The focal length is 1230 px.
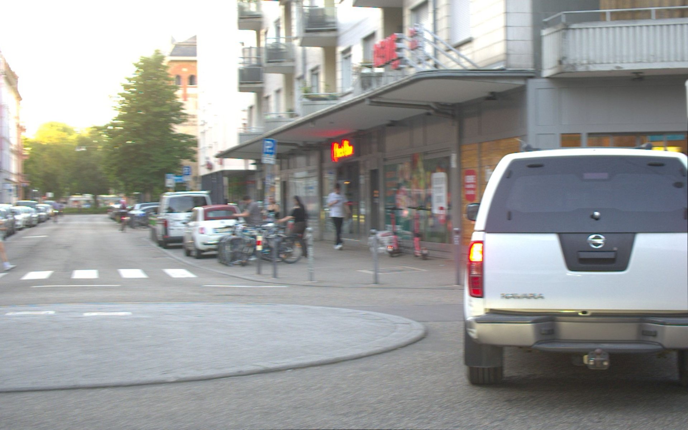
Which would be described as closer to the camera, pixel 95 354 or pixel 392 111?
pixel 95 354

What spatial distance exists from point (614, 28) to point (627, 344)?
14.2m

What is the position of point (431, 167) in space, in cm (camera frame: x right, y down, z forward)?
(217, -103, 2949)

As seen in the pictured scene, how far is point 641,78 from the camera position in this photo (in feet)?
71.9

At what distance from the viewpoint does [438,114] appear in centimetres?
2799

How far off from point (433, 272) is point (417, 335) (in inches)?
438

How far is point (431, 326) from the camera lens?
1307 cm

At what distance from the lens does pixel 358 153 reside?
1460 inches

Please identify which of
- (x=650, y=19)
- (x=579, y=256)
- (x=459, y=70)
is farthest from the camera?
(x=459, y=70)

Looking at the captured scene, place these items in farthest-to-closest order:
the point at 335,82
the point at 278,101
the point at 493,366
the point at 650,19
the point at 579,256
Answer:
the point at 278,101
the point at 335,82
the point at 650,19
the point at 493,366
the point at 579,256

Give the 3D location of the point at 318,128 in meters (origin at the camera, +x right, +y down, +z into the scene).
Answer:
(-0.70, -2.41, 36.31)

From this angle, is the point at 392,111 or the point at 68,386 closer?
the point at 68,386

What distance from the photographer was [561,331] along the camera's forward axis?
800cm

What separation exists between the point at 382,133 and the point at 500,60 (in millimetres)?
11788

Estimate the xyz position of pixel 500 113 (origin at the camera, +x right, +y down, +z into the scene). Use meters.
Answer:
(3.17, -1.94, 24.56)

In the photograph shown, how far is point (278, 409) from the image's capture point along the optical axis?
8413 mm

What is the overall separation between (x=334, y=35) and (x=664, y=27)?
669 inches

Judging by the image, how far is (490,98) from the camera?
25.1m

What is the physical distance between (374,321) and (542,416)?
5.50 meters

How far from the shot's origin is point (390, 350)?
11057 mm

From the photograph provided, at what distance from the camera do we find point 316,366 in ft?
33.3

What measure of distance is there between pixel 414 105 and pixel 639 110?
5.82 metres
